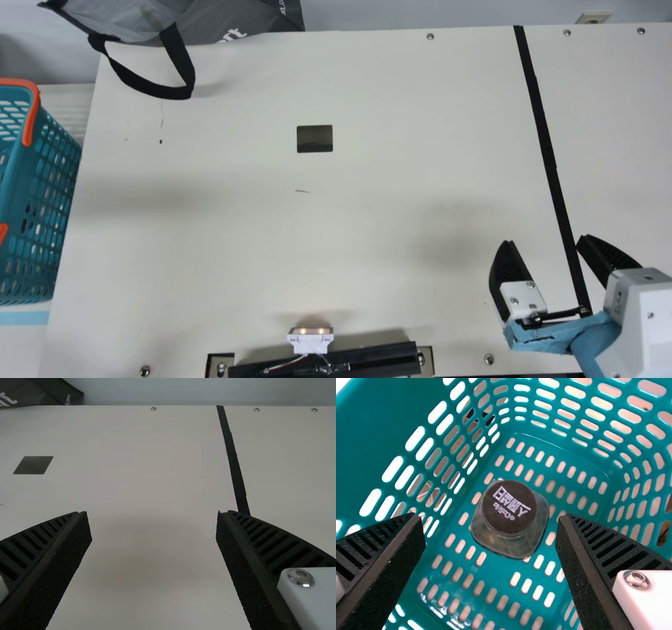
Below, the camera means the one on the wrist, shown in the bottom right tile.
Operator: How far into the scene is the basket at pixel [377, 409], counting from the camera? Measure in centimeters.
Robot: 14.7 centimeters.
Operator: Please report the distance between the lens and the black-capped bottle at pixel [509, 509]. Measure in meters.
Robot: 0.142 meters.
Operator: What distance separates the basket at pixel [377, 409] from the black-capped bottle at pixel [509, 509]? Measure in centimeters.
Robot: 12.0 centimeters.
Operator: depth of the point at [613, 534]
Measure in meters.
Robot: 0.093 meters.
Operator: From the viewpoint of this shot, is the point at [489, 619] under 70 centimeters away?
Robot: Yes.
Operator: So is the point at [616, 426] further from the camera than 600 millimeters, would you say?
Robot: No.
